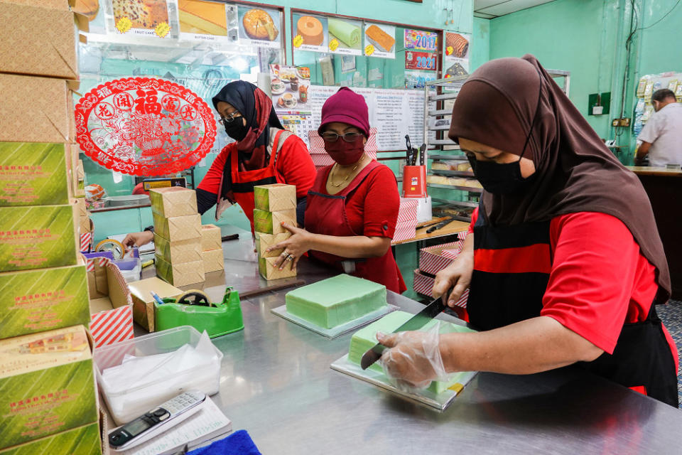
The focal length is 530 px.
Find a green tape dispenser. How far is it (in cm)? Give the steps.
Position in the image: (201, 313)
Edge pixels: (155, 312), (241, 313)
Size in the image = √((241 - 155)² + (313 - 312)²) = 86 px
Real size ≈ 20.2 cm
Distance = focal length × real size / size in the image = 530 × 20.2 / 86 = 124.5 cm
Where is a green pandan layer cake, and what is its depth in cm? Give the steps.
Position in the image: (388, 327)
Edge pixels: (354, 335), (470, 331)
Size in the image = √((470 - 354)² + (335 - 331)²) = 116 px
Real size ≈ 24.7 cm
Distance = focal length × real size / size in the image = 530 × 24.7 / 116 = 112.9 cm
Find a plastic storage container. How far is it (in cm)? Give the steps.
Position in the image: (152, 388)
Edge pixels: (99, 387), (222, 352)
Size in the image = √((222 - 99)² + (387 - 352)²) = 128 px
Real size ≈ 24.2 cm
Distance = focal length × real size / size in the image = 530 × 24.2 / 128 = 100.2 cm
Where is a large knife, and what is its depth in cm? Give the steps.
Position in the image: (405, 328)
Edge pixels: (360, 365), (450, 291)
Size in the image = √((450 - 360)² + (365 - 291)²) = 117 px
Real size ≈ 25.8 cm
Distance = focal length × real size / size in the image = 530 × 25.8 / 117 = 116.9 cm
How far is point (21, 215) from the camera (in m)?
0.784
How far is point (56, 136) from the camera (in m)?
0.802
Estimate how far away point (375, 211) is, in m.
1.752
